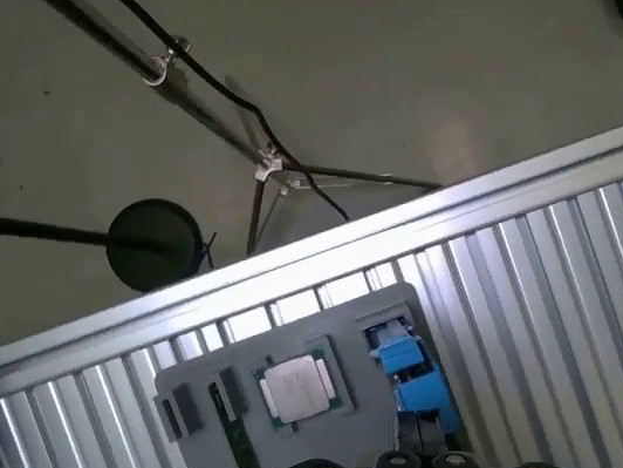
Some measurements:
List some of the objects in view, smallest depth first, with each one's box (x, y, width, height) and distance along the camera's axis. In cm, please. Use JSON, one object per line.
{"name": "blue plastic part", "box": [371, 319, 88, 115], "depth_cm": 20.7}
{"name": "black object", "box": [107, 199, 98, 93], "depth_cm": 110.6}

